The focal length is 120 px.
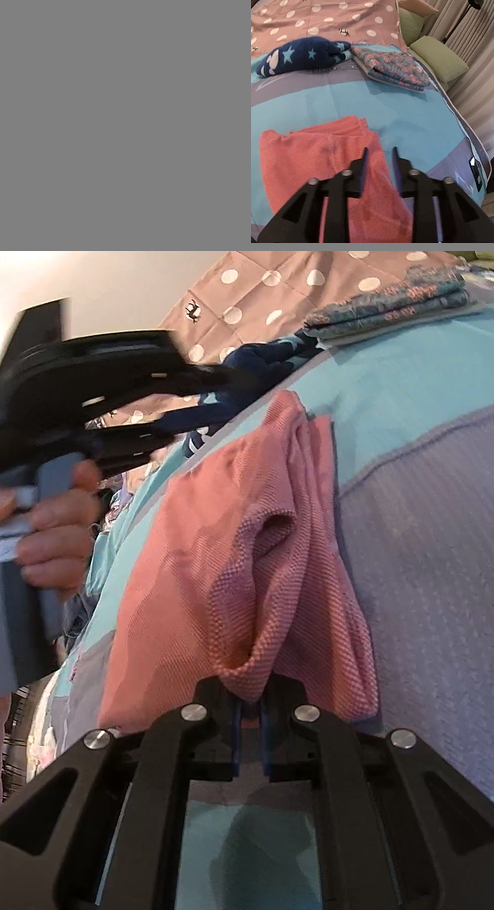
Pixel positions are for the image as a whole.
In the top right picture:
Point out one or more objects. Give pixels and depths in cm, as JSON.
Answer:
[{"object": "blue-and-grey bedspread", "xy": [322, 101], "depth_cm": 21.0}]

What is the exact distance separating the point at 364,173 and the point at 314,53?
0.945 feet

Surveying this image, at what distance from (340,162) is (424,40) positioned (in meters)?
1.184

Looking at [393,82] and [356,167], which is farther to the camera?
[393,82]

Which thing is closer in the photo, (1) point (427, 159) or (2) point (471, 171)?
(1) point (427, 159)

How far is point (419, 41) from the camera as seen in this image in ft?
2.734

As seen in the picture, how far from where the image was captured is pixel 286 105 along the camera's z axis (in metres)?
0.183

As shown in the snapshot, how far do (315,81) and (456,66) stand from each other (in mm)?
899

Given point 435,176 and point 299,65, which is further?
point 299,65

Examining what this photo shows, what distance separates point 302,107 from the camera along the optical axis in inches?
7.48

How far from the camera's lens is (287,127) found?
0.161 metres

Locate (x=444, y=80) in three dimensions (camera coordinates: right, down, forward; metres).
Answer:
(0.523, -0.310, 0.685)

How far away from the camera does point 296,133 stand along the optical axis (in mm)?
141

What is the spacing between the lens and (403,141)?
20.8 cm

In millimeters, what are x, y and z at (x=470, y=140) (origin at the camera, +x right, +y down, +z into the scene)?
(452, 89, 382)

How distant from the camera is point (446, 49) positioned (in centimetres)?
67.3

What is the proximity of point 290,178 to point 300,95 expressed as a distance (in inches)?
6.60

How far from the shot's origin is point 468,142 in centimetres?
35.8
